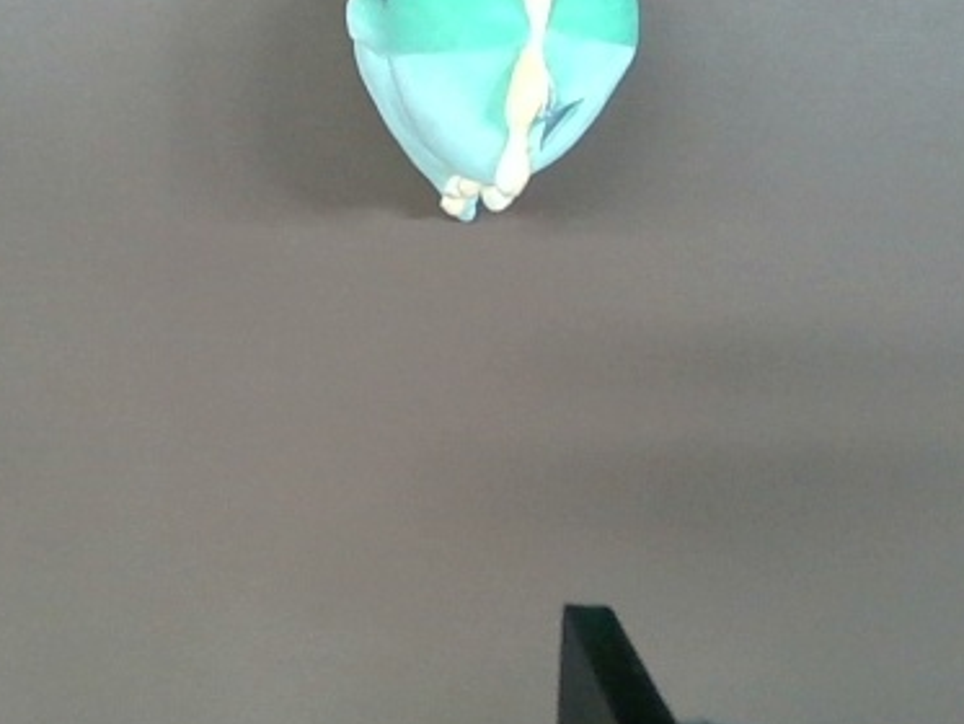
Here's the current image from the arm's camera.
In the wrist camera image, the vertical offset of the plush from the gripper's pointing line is 0.123 meters up.
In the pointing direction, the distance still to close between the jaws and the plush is 0.229 meters.
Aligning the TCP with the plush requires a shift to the right.
